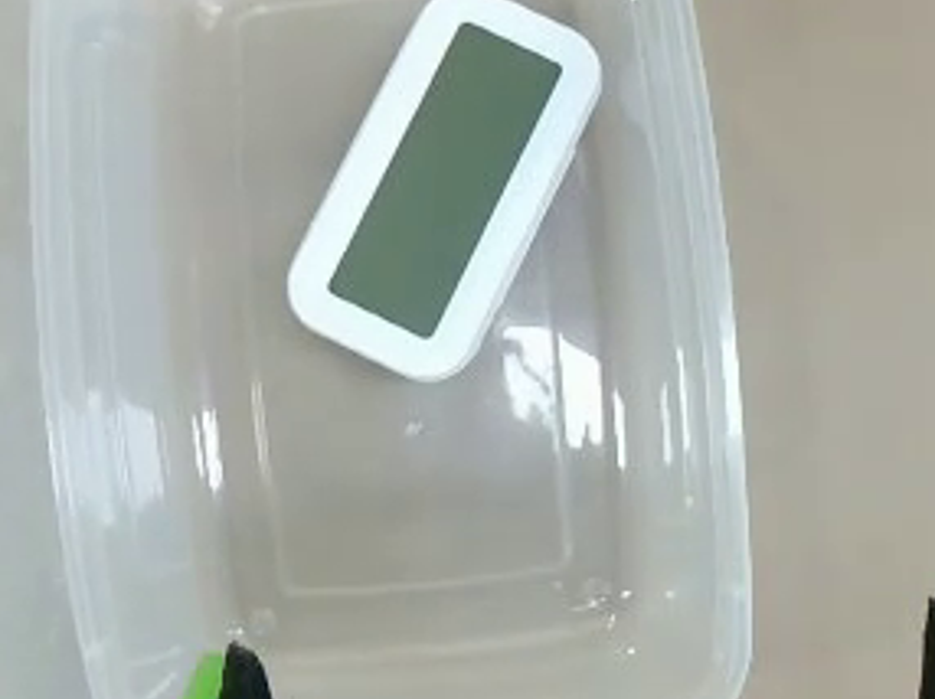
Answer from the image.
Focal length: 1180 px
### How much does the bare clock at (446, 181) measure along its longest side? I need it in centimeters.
close to 13.8 cm

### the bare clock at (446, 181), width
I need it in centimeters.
It's about 7.5 cm across.

